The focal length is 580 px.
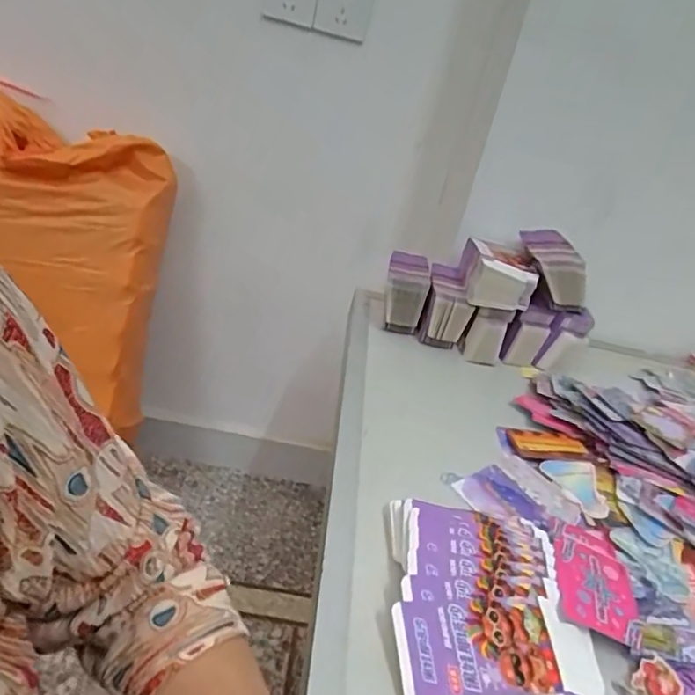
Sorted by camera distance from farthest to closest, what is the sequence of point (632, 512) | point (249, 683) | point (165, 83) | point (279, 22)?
point (165, 83)
point (279, 22)
point (632, 512)
point (249, 683)

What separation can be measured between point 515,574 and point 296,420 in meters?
1.017

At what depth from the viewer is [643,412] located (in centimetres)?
70.6

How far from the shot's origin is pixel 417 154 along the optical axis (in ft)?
3.476

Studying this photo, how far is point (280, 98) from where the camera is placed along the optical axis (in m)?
1.094

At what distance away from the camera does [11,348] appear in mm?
210

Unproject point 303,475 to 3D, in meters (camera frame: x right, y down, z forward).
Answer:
(-0.106, 0.312, 1.416)

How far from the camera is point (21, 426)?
0.729 ft

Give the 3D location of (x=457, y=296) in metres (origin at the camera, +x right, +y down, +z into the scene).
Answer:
(0.148, -0.070, 0.787)

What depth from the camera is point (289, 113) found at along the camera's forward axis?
3.640 ft

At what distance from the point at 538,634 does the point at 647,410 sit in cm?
38.7

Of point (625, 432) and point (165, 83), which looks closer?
point (625, 432)

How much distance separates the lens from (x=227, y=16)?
1015 millimetres

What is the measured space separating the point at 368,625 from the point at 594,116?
2.003ft

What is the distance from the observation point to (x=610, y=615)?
0.455 metres

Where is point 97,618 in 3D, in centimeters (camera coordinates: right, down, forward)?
(-13.4, 14.5, 31.1)

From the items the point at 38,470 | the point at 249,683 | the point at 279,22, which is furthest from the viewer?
the point at 279,22

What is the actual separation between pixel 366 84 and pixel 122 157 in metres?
0.429

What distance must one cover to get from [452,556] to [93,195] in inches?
32.57

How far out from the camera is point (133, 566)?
0.308 metres

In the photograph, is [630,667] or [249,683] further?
[630,667]

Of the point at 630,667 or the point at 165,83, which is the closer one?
the point at 630,667

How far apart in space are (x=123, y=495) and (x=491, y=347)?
2.060 ft
